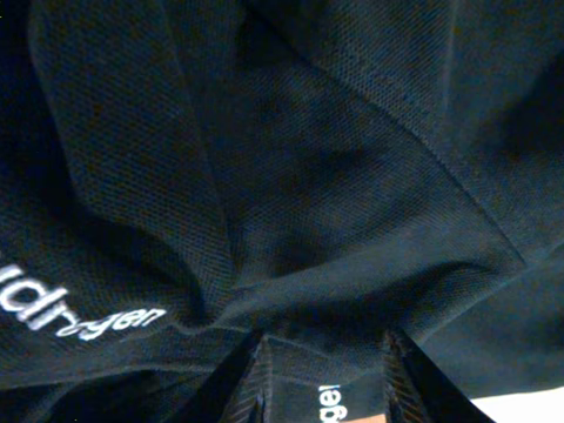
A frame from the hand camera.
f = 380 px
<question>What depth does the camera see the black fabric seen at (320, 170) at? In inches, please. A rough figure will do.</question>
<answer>Somewhere near 4 in.</answer>
